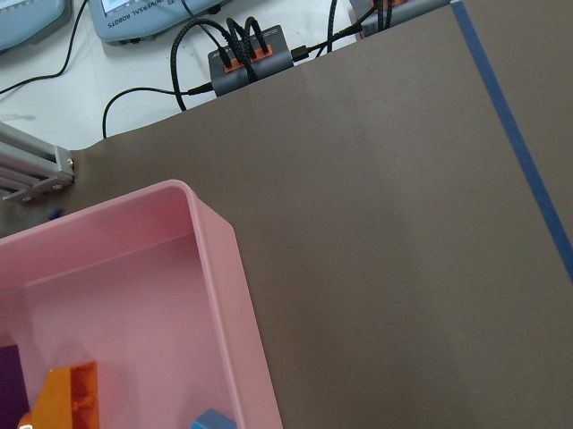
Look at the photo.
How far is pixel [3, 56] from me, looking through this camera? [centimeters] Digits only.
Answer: 58.4
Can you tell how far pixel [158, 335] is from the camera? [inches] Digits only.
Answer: 13.8
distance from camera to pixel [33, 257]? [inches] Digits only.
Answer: 12.6
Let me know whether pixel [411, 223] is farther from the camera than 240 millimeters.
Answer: Yes.
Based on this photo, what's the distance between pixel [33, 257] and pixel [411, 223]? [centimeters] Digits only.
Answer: 29.5
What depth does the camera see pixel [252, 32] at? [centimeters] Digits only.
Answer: 50.2
